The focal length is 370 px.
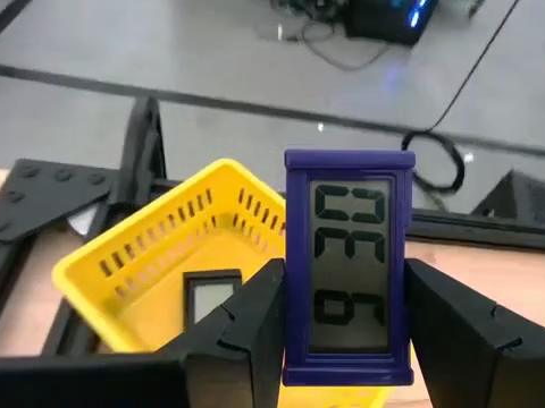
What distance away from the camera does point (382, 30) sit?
2051mm

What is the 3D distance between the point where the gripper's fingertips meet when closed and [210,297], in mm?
128

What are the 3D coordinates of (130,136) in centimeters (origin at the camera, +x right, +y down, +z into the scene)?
(-9.2, -4.4, 25.1)

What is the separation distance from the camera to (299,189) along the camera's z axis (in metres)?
0.098

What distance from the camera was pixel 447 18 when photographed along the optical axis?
2412mm

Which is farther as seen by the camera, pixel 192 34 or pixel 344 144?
pixel 192 34

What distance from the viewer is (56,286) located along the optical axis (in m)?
0.232

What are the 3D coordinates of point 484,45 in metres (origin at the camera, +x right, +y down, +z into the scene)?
(1.374, -1.029, 2.253)

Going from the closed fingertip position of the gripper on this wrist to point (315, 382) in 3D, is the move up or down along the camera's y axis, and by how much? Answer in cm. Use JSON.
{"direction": "down", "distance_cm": 2.6}

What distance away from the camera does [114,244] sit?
0.634ft

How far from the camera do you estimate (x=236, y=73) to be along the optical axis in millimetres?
1798

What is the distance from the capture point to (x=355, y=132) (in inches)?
64.13

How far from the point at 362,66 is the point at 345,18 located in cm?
38.1

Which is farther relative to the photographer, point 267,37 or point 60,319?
point 267,37

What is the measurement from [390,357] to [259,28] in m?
2.200

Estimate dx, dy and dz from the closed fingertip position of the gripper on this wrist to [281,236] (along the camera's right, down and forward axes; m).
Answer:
(-0.015, 0.000, 0.118)

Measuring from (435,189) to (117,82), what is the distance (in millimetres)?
1427

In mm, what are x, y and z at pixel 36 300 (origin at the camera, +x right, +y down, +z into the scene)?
(-136, 56, 226)

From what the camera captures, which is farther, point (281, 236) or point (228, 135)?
point (228, 135)

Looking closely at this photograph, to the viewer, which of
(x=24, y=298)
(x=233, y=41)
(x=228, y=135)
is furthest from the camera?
(x=233, y=41)

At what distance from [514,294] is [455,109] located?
70.01 inches

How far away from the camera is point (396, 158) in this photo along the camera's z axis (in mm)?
94

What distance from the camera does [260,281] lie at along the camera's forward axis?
90 mm

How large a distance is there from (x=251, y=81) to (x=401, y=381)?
1.802 metres

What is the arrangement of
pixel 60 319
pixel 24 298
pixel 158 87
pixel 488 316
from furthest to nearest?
1. pixel 158 87
2. pixel 24 298
3. pixel 60 319
4. pixel 488 316

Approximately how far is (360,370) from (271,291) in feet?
0.110

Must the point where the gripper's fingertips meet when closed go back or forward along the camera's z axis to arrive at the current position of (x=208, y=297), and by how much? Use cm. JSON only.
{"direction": "forward", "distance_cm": 11.0}
